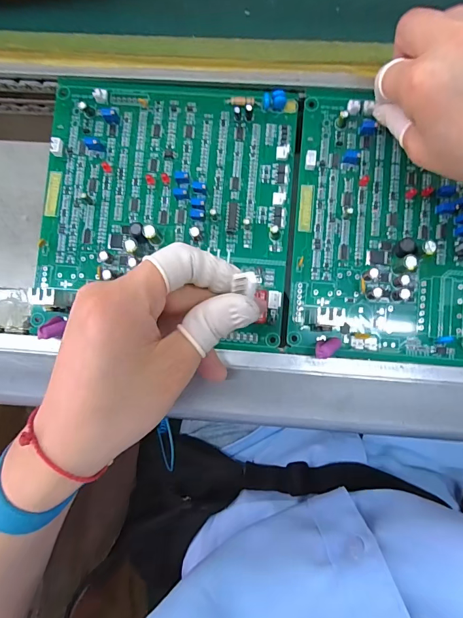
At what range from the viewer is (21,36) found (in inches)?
10.31

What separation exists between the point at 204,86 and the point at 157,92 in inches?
1.36

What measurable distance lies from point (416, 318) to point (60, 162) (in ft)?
0.913

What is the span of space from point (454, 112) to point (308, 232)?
10.6 cm

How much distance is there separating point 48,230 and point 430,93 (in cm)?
25.2

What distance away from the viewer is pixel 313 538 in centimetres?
22.5

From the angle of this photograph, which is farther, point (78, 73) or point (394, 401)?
point (78, 73)

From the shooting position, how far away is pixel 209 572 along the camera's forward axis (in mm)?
217

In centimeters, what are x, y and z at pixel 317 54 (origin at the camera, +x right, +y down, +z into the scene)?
(6.0, -17.8, 25.9)

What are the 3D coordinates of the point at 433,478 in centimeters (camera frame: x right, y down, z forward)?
(19.0, 15.9, 34.9)

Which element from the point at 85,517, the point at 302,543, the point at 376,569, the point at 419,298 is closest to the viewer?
the point at 376,569

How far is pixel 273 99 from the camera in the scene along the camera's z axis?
261 mm

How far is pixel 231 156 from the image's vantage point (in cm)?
26.9

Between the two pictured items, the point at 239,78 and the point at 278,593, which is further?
the point at 239,78

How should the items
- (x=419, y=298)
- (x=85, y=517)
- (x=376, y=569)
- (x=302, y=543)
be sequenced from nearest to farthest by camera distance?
(x=376, y=569), (x=302, y=543), (x=419, y=298), (x=85, y=517)

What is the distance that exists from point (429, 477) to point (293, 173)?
303 mm

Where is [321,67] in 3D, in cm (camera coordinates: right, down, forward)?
(6.3, -17.0, 26.1)

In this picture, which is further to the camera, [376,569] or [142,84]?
[142,84]

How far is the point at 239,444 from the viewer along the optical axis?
15.31 inches

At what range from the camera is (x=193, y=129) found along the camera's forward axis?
27.1cm

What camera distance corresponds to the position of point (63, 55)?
0.269 m

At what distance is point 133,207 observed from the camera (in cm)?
26.9

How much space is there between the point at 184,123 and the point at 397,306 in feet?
0.659
